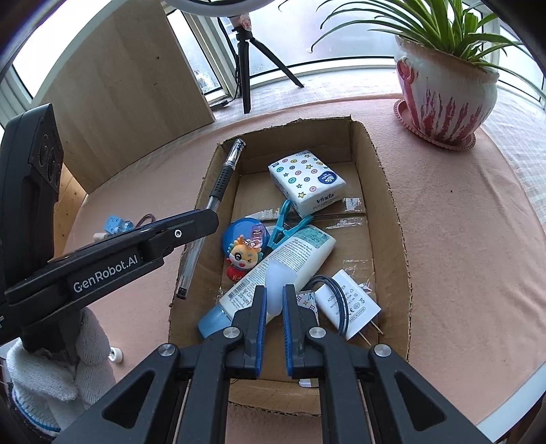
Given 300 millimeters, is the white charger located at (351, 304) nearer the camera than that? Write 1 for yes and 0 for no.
1
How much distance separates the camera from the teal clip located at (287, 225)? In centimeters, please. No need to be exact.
21 centimeters
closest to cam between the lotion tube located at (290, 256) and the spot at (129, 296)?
the lotion tube located at (290, 256)
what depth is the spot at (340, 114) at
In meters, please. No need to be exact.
0.30 meters
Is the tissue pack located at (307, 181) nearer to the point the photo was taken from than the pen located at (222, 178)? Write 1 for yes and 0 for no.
0
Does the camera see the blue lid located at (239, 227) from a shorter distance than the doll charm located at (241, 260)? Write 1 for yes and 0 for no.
0
